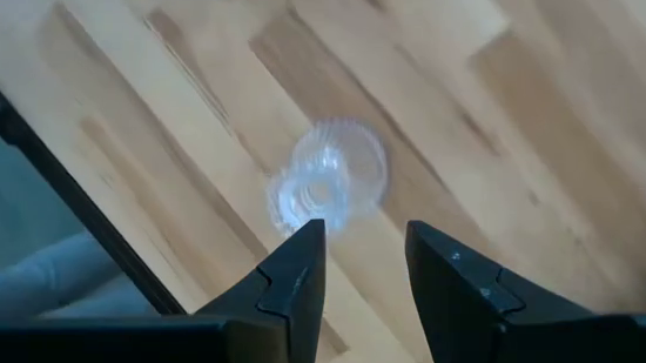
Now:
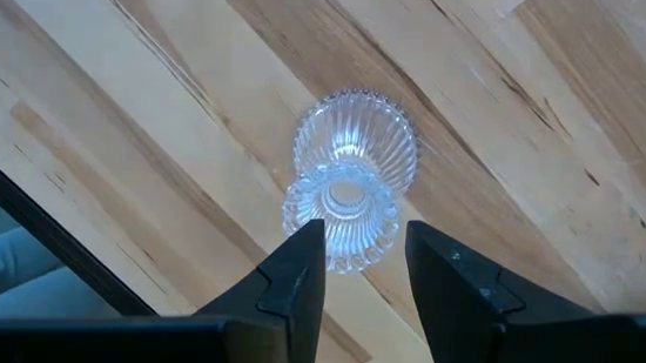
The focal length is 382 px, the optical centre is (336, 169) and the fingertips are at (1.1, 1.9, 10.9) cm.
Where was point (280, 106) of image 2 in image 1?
[283, 127]
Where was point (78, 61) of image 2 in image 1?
[135, 88]
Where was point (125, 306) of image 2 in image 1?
[149, 290]
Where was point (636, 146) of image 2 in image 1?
[568, 174]
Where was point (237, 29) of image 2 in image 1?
[254, 68]
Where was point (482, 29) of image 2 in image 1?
[443, 75]
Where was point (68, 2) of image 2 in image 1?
[132, 43]
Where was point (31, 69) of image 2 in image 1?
[99, 92]
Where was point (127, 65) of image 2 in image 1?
[171, 92]
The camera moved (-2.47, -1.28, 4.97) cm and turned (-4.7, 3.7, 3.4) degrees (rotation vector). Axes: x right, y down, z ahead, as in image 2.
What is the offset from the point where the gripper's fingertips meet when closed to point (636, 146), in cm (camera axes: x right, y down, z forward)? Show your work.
Same point in image 1: (568, 174)
Lens distortion: small
With the camera's turn undone = (568, 174) rotated by (4.7, -3.7, -3.4) degrees = (535, 130)
Parallax in x = 535 - 636 = -101 px
Pixels from centre = 535 - 336 = 199 px
Depth = (focal length × move right - pixels from centre × move ahead) / parallax = (382 × (-2.47) - 199 × 4.97) / (-101) = (-943.54 - 989.03) / (-101) = -1932.57 / (-101) = 19.1 cm
Right of the camera ≈ 15.2 cm
Down from the camera ≈ -1.2 cm
From the fingertips = (right, down, depth) - fingertips = (15.2, -1.2, 19.1) - (1.1, 1.9, 10.9) = (14.1, -3.1, 8.2) cm
Between the fingers? no
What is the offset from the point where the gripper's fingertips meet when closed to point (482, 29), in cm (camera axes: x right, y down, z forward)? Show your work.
Same point in image 1: (443, 75)
Lens distortion: small
With the camera's turn undone = (443, 75) rotated by (4.7, -3.7, -3.4) degrees = (412, 37)
Parallax in x = 412 - 482 = -70 px
Pixels from centre = 412 - 336 = 76 px
Depth = (focal length × move right - pixels from centre × move ahead) / parallax = (382 × (-2.47) - 76 × 4.97) / (-70) = (-943.54 - 377.72) / (-70) = -1321.26 / (-70) = 18.9 cm
Right of the camera = (x - centre x) × depth / focal length = (482 - 336) × 18.9 / 382 = 7.2 cm
Down from the camera = (y - centre y) × depth / focal length = (29 - 169) × 18.9 / 382 = -6.9 cm
From the fingertips = (right, down, depth) - fingertips = (7.2, -6.9, 18.9) - (1.1, 1.9, 10.9) = (6.1, -8.8, 8.0) cm
Between the fingers? no
